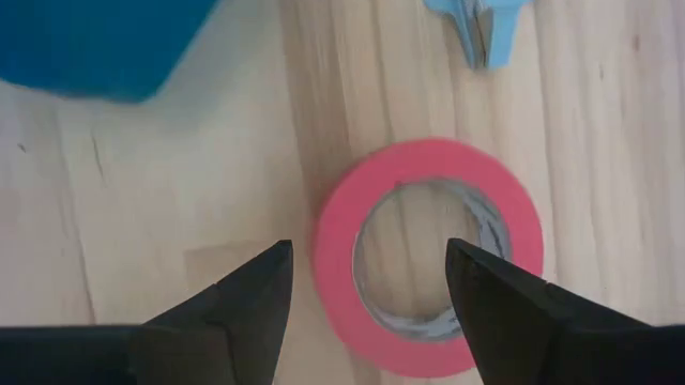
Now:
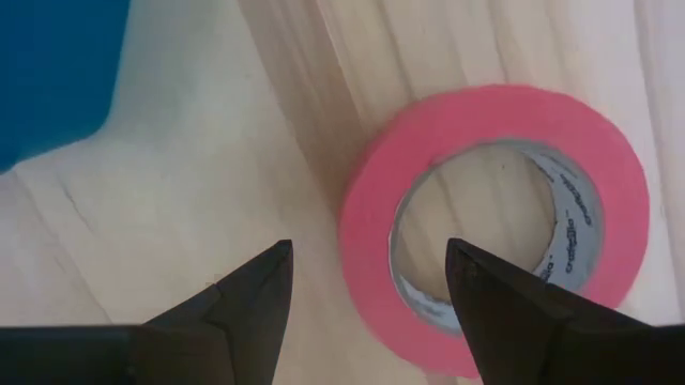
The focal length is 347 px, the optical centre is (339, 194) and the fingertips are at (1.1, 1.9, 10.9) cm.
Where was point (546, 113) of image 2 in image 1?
[481, 167]
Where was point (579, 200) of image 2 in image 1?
[497, 241]
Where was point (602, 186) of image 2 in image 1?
[513, 230]
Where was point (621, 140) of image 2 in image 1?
[528, 198]
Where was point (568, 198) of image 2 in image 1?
[490, 239]
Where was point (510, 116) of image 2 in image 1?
[457, 162]
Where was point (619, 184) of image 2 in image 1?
[524, 231]
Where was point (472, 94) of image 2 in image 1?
[435, 140]
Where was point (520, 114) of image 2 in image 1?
[464, 163]
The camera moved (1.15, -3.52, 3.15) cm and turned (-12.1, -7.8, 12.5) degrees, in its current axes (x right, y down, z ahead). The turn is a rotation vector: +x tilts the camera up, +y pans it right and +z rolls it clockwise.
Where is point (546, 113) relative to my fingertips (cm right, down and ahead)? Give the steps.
Same point in image 1: (481, 167)
Lens distortion: small
Corrected for the turn = (481, 167) rotated by (12.1, 7.8, -12.5) degrees = (530, 47)
Disparity in y = 47 − 113 = -66 px
Pixels from centre = 47 − 194 = -147 px
Depth = (focal length × move down − pixels from centre × move ahead) / disparity = (347 × (-3.52) − (-147) × 3.15) / (-66) = (-1221.44 − (-463.05)) / (-66) = -758.39 / (-66) = 11.5 cm
Right of the camera = (x − centre x) × depth / focal length = (546 − 339) × 11.5 / 347 = 6.9 cm
Down from the camera = (y − centre y) × depth / focal length = (113 − 194) × 11.5 / 347 = -2.7 cm
From the fingertips = (right, down, depth) − fingertips = (6.9, -2.7, 11.5) − (1.1, 1.9, 10.9) = (5.8, -4.6, 0.6) cm
Is that point where the fingertips would close? no
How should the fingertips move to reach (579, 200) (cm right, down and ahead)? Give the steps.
Same point in image 1: (497, 241)
Lens distortion: small
Corrected for the turn = (497, 241) rotated by (12.1, 7.8, -12.5) degrees = (558, 125)
Disparity in y = 125 − 200 = -75 px
Pixels from centre = 125 − 194 = -69 px
Depth = (focal length × move down − pixels from centre × move ahead) / disparity = (347 × (-3.52) − (-69) × 3.15) / (-75) = (-1221.44 − (-217.35)) / (-75) = -1004.09 / (-75) = 13.4 cm
Right of the camera = (x − centre x) × depth / focal length = (579 − 339) × 13.4 / 347 = 9.3 cm
Down from the camera = (y − centre y) × depth / focal length = (200 − 194) × 13.4 / 347 = 0.2 cm
From the fingertips = (right, down, depth) − fingertips = (9.3, 0.2, 13.4) − (1.1, 1.9, 10.9) = (8.2, -1.7, 2.5) cm
Is that point where the fingertips would close? no
